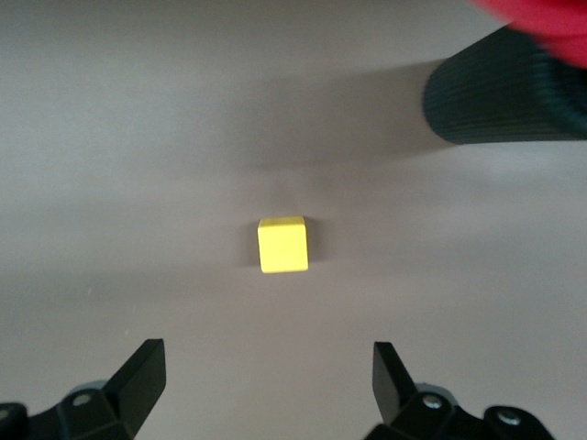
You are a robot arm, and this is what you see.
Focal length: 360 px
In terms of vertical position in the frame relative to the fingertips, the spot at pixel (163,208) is further up.
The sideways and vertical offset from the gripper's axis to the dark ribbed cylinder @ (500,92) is 158 mm right and 141 mm up.
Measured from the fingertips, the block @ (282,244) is 209 mm away.
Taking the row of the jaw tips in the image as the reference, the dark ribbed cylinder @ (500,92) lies above it.
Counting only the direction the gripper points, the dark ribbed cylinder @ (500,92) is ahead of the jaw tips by 103 mm.
